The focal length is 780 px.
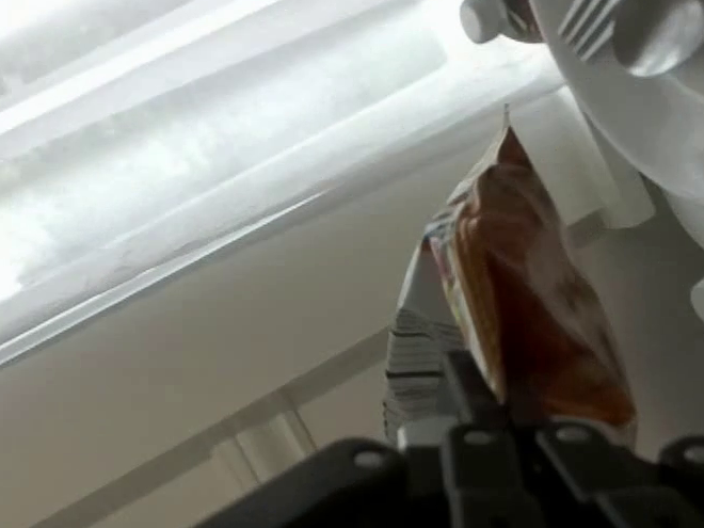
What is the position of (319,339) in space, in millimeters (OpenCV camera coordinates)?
(-32, 74, 758)

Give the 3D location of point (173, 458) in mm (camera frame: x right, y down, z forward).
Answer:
(-180, 195, 772)

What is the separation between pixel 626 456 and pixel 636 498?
0.071 feet

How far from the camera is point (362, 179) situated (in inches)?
29.31

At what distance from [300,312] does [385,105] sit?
8.61 inches

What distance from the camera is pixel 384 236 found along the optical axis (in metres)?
0.753

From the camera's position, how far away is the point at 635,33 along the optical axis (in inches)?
11.08

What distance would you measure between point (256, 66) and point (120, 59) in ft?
0.409

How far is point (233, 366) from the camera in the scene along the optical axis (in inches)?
29.73

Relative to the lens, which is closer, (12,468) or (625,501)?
(625,501)

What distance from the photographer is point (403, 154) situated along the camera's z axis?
74.8 centimetres

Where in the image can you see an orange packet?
(556, 299)

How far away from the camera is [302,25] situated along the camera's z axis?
0.754 m

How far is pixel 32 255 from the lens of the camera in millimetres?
734

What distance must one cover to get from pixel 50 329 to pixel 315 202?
279mm

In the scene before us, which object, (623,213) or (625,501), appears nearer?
(625,501)

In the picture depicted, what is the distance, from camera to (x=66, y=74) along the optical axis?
2.351ft
